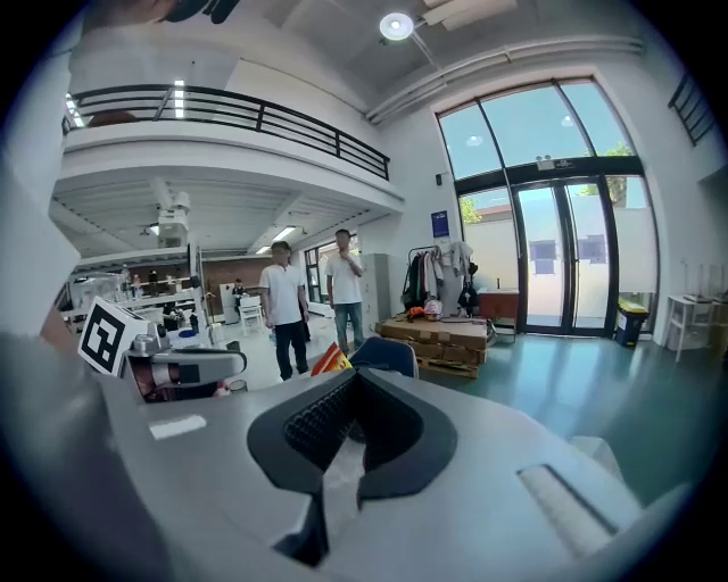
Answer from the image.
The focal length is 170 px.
Question: Along the viewing direction, how far away is the spot at pixel (423, 354)?
Answer: 1.86 m

Question: Along the viewing direction, how far away is the spot at pixel (346, 192)?
Answer: 2.23 m

Question: Along the viewing direction, how far away is the spot at pixel (481, 146)?
Answer: 2.13 m

Question: Along the viewing direction, how far away is the spot at pixel (345, 129)?
Answer: 2.54 m

Question: Along the viewing direction, how far away is the spot at pixel (503, 275)?
Answer: 2.30 m

Question: Along the viewing direction, how far away is the spot at pixel (455, 216)?
Answer: 2.53 m

Question: So how far away from us is the spot at pixel (444, 264) in this picture?
Answer: 2.56 m

Question: Measure how far the spot at pixel (423, 354) and the spot at pixel (481, 146) are from each other.
Answer: 3.52 m

